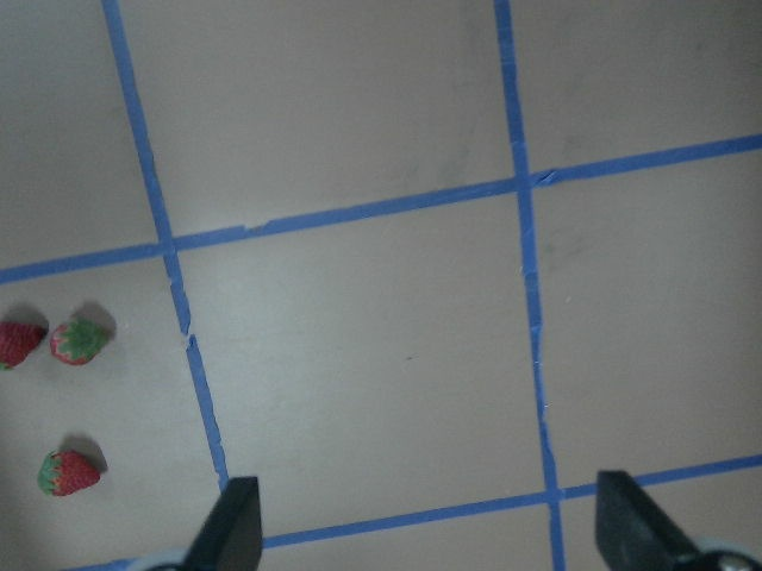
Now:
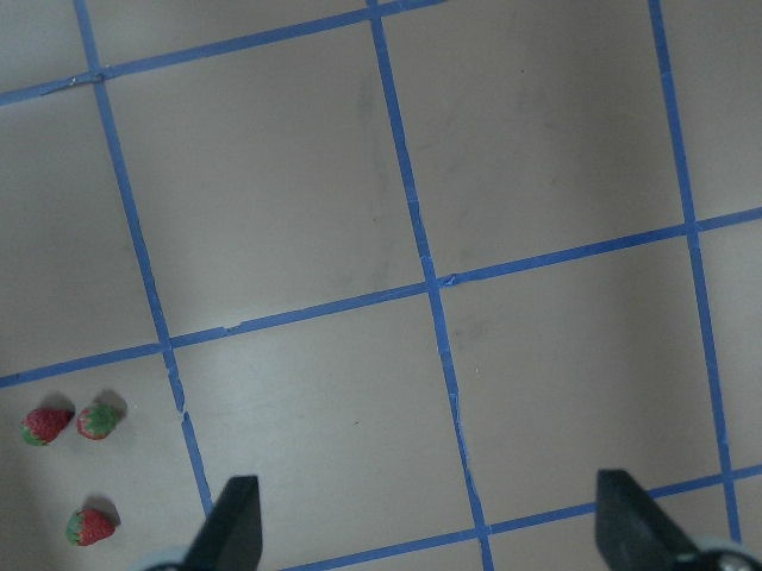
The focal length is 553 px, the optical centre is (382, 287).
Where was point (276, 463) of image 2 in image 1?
[306, 404]
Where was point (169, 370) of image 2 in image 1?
[172, 280]
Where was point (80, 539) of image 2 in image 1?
[56, 488]
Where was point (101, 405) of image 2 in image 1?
[82, 321]
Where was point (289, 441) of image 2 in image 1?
[324, 378]
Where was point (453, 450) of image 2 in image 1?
[529, 397]
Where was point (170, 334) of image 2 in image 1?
[174, 233]
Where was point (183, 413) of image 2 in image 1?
[189, 336]
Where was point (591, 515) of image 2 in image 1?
[690, 482]
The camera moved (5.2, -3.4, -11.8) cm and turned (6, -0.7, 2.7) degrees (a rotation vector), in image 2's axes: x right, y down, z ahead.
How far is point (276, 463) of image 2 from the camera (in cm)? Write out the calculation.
In image 1: (306, 404)
Lens distortion: small
Without the rotation = (306, 404) rotated by (-6, 0.7, -2.7) degrees = (318, 469)
Parallax in x = 318 − 276 = 42 px
Pixels from centre = 318 − 382 = -64 px
Depth = (focal length × move right − pixels from centre × move ahead) ÷ parallax = (553 × 5.2 − (-64) × (-11.8)) ÷ 42 = (2875.6 − 755.2) ÷ 42 = 2120.4 ÷ 42 = 50.5 cm
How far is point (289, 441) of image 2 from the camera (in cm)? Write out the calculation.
In image 1: (324, 378)
Lens distortion: small
Without the rotation = (324, 378) rotated by (-6, 0.7, -2.7) degrees = (335, 441)
Parallax in x = 335 − 289 = 46 px
Pixels from centre = 335 − 382 = -47 px
Depth = (focal length × move right − pixels from centre × move ahead) ÷ parallax = (553 × 5.2 − (-47) × (-11.8)) ÷ 46 = (2875.6 − 554.6) ÷ 46 = 2321 ÷ 46 = 50.5 cm
